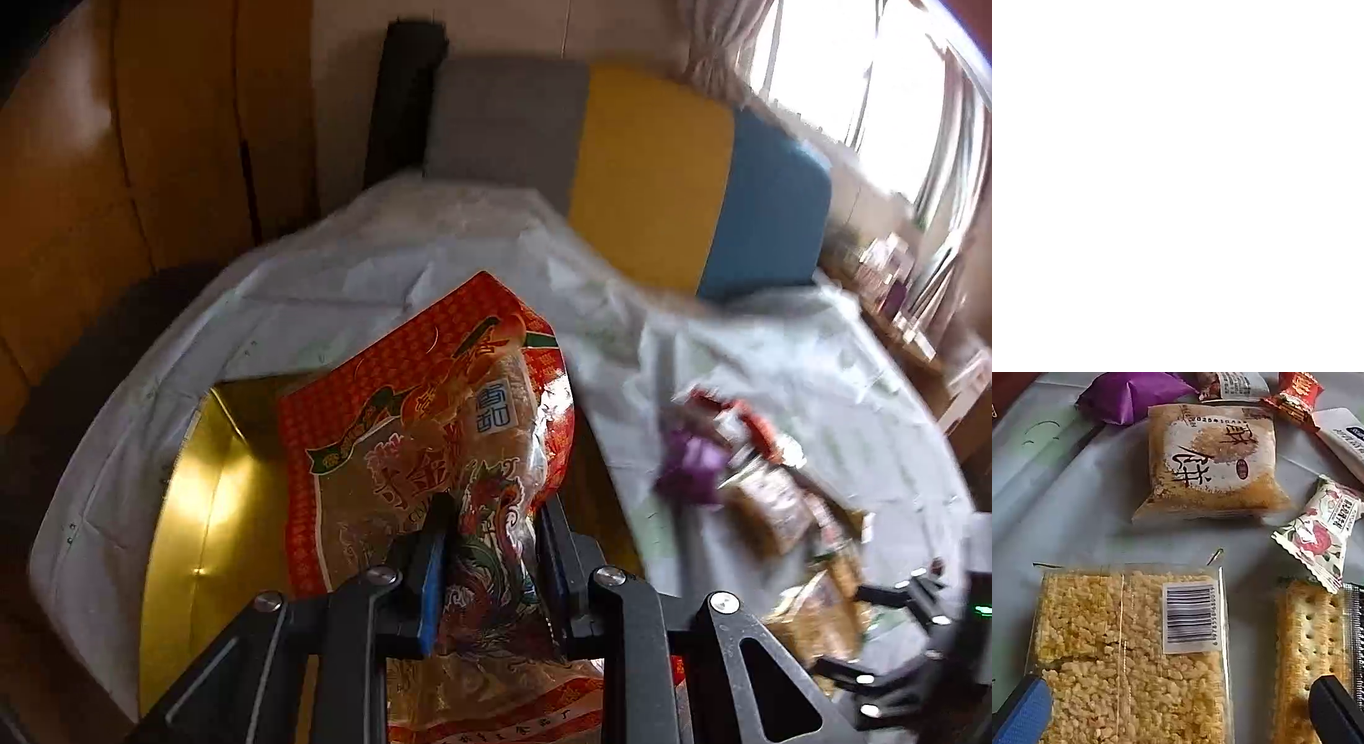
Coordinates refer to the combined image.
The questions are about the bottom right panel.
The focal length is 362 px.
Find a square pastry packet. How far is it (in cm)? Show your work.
Location: (1211, 460)
Opposite edges: (1148, 460), (1275, 460)
Size in pixels = 1275 - 1148 = 127 px
Real size ~ 6.0 cm
Distance from the camera = focal length * real size / size in pixels = 362 * 6.0 / 127 = 17.1 cm
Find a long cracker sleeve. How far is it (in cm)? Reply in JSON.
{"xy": [1309, 646], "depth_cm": 12.5}
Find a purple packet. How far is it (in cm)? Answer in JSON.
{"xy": [1134, 392], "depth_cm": 19.6}
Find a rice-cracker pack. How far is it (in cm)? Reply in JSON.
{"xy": [1129, 695], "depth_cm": 11.5}
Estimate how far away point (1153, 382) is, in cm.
19.8
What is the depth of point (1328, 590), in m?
0.131
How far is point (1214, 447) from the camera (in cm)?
16.5
